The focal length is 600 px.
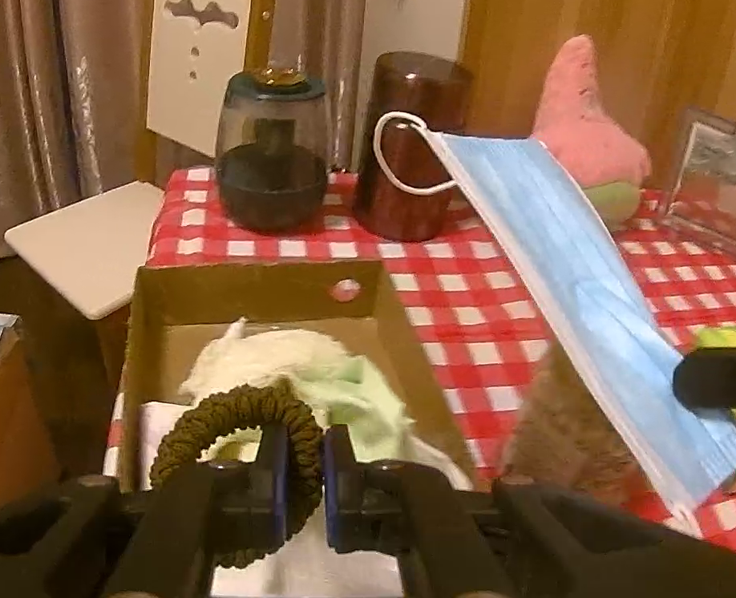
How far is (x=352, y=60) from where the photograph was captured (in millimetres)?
1452

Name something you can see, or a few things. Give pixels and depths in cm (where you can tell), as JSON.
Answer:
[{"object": "dark brown canister", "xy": [418, 146]}, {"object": "grey glass jar", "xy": [273, 154]}, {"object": "red checked tablecloth", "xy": [486, 298], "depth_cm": 59.4}, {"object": "dark olive scrunchie", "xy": [209, 426], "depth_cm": 13.9}, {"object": "open cardboard box", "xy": [261, 286], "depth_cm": 49.7}, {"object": "white chair", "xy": [197, 58], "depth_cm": 111.5}]

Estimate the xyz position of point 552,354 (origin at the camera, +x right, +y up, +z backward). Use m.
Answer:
(0.116, -0.035, -0.360)

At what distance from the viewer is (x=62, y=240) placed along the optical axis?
112.4 cm

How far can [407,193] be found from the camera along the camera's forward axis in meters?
0.632

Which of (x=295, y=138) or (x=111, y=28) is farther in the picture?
(x=111, y=28)

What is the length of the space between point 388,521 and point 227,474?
0.094 feet

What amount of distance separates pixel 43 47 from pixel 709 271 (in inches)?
60.24

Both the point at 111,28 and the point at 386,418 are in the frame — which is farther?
the point at 111,28

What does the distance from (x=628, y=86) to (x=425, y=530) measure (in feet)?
2.700

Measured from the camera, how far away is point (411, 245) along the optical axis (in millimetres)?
654

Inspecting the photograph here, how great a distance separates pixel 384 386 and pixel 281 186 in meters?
0.337

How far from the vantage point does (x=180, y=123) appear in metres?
1.212

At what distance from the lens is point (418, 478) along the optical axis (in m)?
0.098

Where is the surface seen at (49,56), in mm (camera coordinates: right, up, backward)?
(-819, 638, -1309)

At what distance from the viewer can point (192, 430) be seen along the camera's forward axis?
13.8 cm

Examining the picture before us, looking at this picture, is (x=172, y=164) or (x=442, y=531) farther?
(x=172, y=164)

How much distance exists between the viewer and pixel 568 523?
0.084 metres
